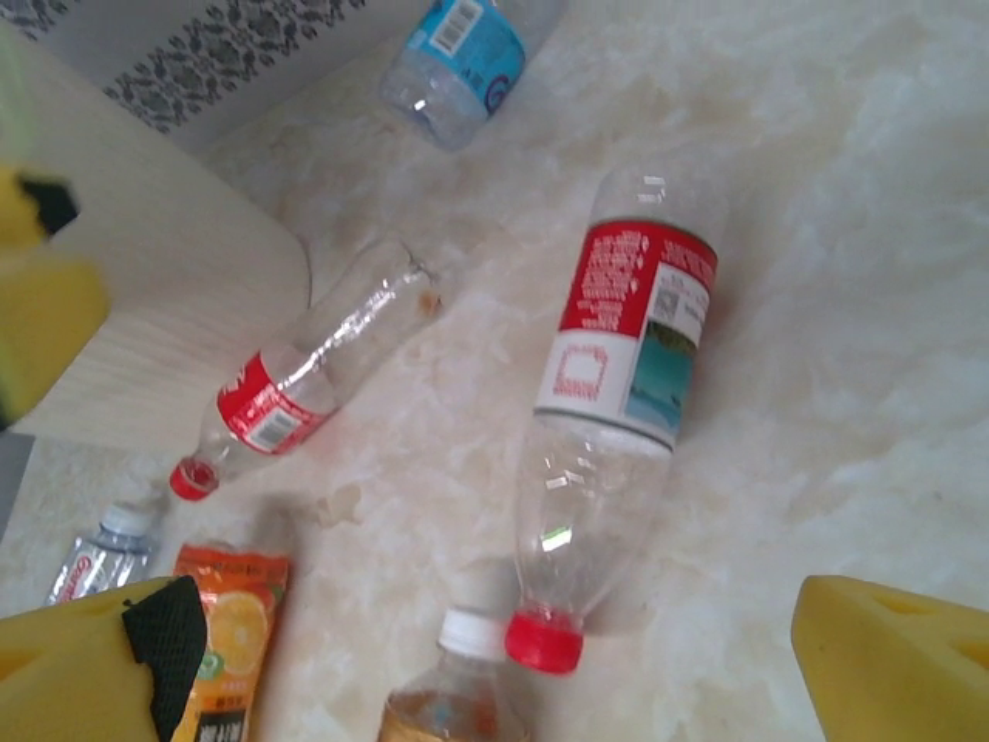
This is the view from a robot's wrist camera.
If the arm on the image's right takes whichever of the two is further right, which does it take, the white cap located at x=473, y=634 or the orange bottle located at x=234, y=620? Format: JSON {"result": "the white cap"}
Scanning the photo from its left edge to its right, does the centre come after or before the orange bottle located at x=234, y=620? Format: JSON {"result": "after"}
